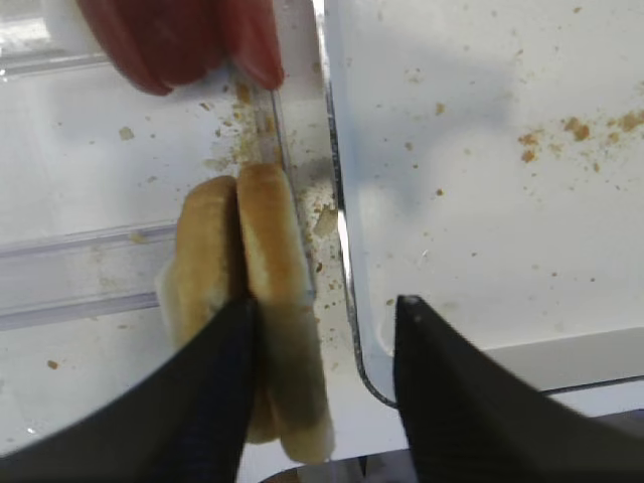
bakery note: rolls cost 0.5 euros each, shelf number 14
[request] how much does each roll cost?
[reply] 0.5 euros
[request] The bun halves at pixel column 267, row 332, relative to the gripper: left side or right side?
[reply] left
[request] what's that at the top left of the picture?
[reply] it's a smooth, rounded red object, partly cut off by the edge of the photo.
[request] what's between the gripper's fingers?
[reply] a piece of bread
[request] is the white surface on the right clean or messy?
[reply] messy, with crumbs on it
